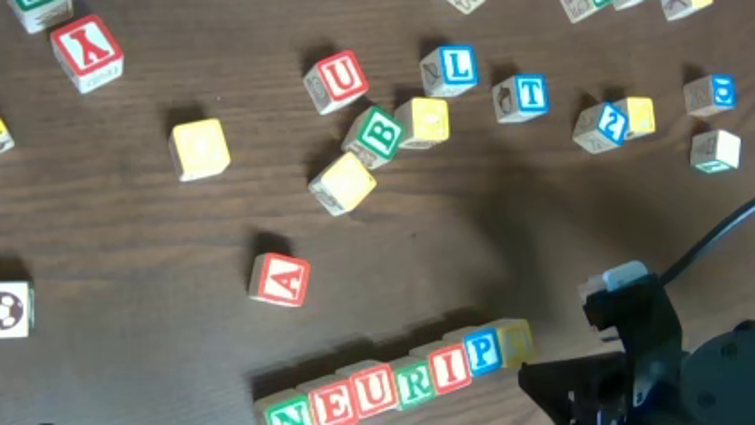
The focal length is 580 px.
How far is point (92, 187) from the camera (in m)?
0.37
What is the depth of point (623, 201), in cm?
53.4
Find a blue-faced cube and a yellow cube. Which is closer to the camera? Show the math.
Blue-faced cube: pixel (449, 72), depth ≈ 43.6 cm
Yellow cube: pixel (198, 147), depth ≈ 36.5 cm
Comparison: 36.5 < 43.6
Closer: yellow cube
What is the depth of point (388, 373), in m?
0.40
